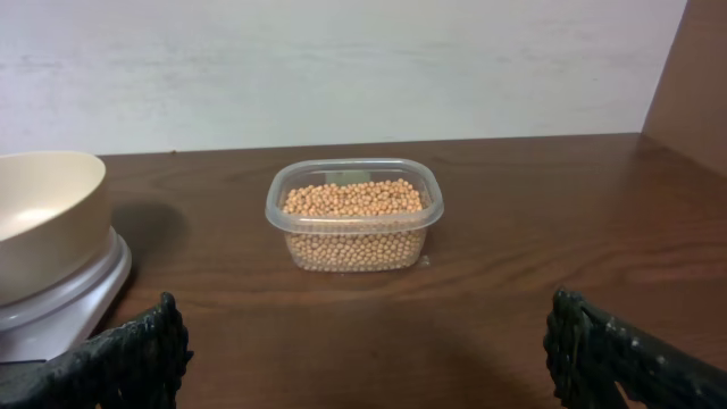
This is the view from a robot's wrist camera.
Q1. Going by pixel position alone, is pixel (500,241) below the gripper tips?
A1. no

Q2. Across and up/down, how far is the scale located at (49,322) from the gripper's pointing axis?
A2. left 9.3 in, down 4.9 in

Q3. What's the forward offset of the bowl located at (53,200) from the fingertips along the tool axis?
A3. roughly 9.7 in

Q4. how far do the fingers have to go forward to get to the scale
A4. roughly 5.5 in

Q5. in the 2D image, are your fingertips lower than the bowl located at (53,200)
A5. yes

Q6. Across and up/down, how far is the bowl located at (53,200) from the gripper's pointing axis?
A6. left 11.7 in, down 2.9 in

